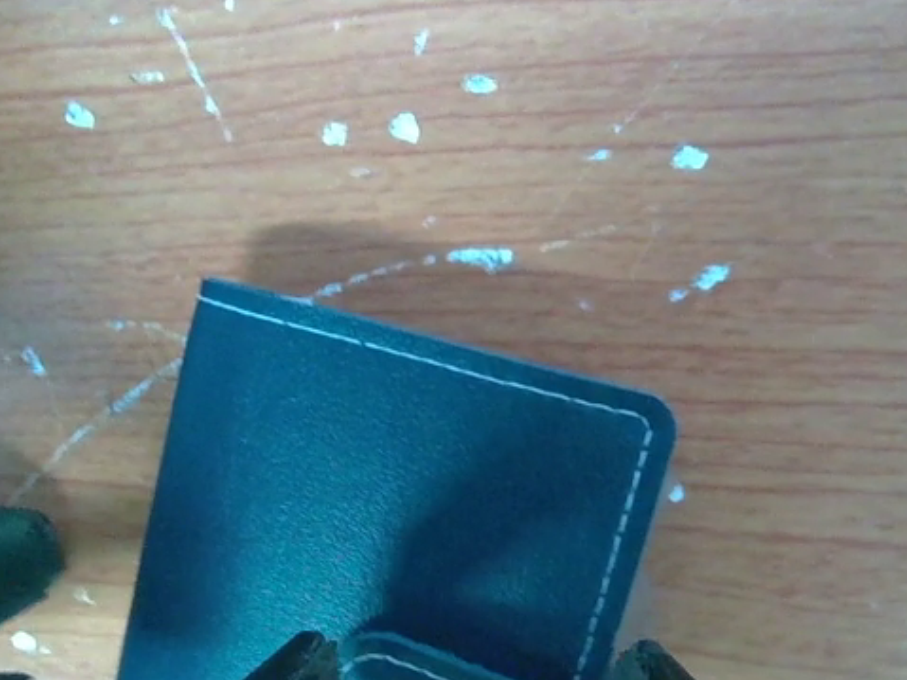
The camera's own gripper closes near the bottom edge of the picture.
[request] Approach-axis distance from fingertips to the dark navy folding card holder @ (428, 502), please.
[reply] 1.7 centimetres along the approach axis.
